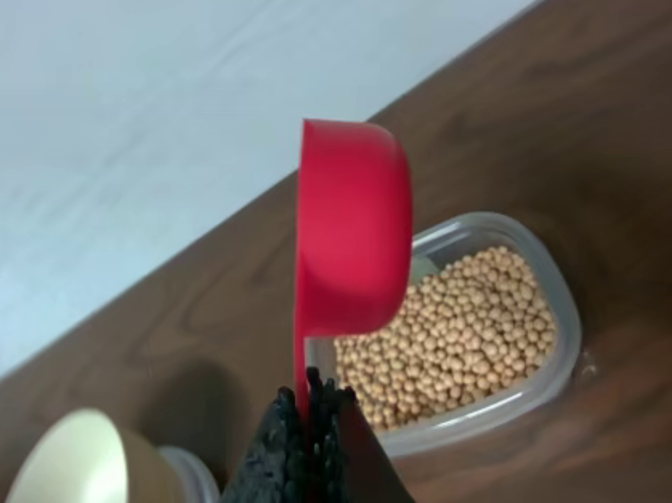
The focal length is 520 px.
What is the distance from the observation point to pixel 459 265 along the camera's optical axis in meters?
0.330

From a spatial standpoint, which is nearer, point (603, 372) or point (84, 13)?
point (603, 372)

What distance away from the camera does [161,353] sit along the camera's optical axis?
544 mm

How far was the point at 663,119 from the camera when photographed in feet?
1.155

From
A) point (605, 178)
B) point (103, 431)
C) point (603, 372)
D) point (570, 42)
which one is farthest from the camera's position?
point (570, 42)

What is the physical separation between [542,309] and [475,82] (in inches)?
10.00

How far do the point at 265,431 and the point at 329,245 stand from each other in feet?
0.113

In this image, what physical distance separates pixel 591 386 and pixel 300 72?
1.104ft

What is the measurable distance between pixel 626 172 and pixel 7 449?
2.471ft

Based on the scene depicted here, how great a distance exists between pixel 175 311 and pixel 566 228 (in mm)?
400

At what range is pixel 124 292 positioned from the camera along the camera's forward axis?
2.120ft

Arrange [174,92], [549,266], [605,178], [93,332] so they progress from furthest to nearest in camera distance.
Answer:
[93,332]
[174,92]
[605,178]
[549,266]

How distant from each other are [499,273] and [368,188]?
0.764ft

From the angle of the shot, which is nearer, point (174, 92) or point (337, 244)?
point (337, 244)

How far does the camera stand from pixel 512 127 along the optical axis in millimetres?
418

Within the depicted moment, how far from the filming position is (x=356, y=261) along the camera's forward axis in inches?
3.85

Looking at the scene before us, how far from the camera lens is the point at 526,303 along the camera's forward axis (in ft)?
0.953

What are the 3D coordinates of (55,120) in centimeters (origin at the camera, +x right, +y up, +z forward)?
(-25.5, 11.9, 45.4)

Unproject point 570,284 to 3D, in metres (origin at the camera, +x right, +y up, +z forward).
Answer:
(0.145, -0.021, 0.336)

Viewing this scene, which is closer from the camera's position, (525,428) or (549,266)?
(549,266)

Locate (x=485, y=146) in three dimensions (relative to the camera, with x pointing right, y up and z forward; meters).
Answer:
(0.118, 0.084, 0.424)

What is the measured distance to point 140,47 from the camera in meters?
0.420

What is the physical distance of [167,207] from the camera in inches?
21.88
